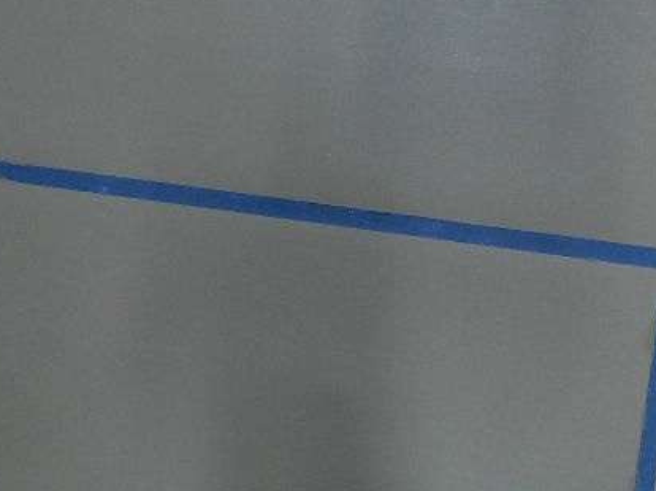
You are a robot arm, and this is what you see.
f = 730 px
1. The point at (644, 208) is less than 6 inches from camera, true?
No
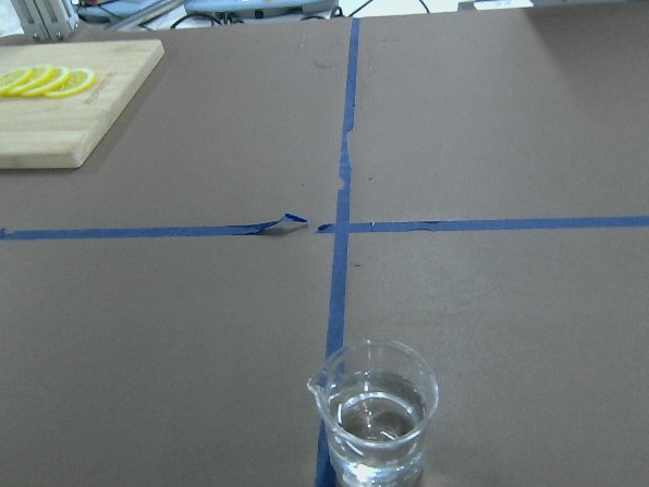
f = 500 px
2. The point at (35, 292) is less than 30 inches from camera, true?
Yes
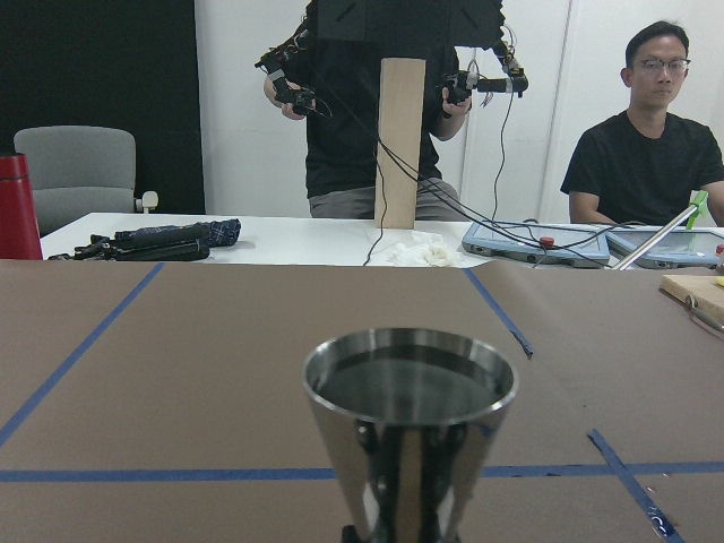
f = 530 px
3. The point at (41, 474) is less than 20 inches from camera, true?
Yes
